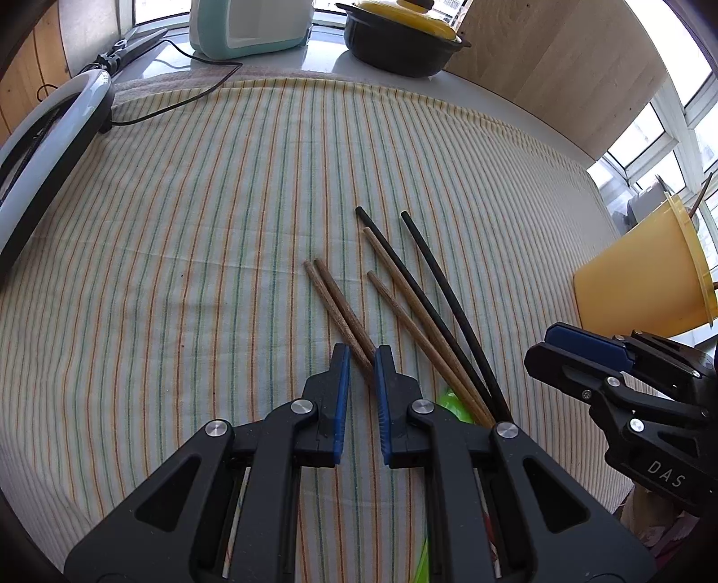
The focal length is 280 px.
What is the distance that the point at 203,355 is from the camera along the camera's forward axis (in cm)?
11.0

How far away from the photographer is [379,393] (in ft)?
0.29

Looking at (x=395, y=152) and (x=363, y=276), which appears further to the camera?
(x=395, y=152)

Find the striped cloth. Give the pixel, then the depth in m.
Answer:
(202, 233), 0.132 m

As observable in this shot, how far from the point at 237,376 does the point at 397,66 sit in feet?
1.22

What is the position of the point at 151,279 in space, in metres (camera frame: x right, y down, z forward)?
(-0.108, -0.002, 0.114)

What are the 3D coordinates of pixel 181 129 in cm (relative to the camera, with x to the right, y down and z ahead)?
(-13.5, -11.7, 15.4)

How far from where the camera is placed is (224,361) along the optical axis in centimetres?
11.3

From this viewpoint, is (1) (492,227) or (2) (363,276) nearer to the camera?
(2) (363,276)

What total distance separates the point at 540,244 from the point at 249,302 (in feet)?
0.78

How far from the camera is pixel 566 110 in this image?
0.38 meters

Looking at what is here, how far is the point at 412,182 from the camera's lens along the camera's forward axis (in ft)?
0.62

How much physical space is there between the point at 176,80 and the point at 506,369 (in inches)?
15.27

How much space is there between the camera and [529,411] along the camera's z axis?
0.15m

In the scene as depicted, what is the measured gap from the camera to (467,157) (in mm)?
228

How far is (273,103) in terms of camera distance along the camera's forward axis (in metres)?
0.19

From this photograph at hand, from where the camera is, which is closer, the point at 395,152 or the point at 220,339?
the point at 220,339

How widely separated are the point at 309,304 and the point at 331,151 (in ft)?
0.37
